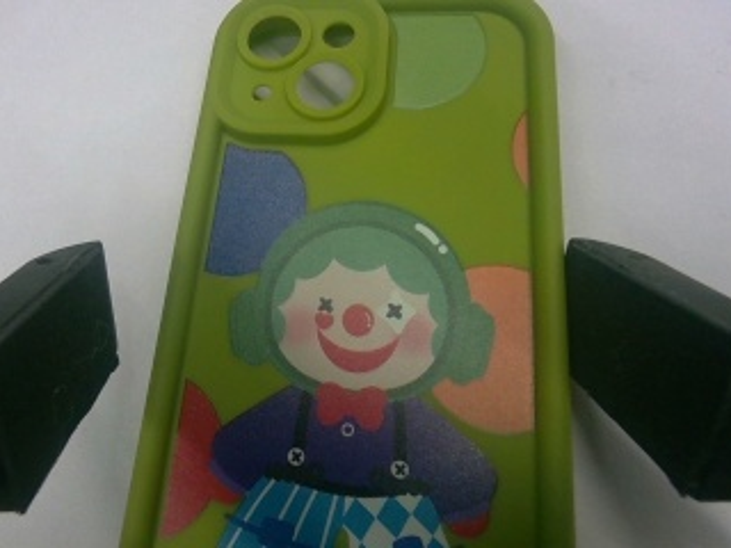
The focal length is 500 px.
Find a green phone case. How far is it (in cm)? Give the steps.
Location: (355, 423)
Opposite edges: (172, 273), (560, 273)
Size in the image = 560 − 172 = 388 px
Physical size ≈ 7.4 cm
Depth = focal length × physical size / size in the image = 500 × 7.4 / 388 = 9.5 cm
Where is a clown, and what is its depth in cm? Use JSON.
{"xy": [355, 471], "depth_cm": 8.8}
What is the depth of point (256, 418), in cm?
9.2
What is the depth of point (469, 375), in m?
0.091
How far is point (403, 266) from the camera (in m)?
0.098
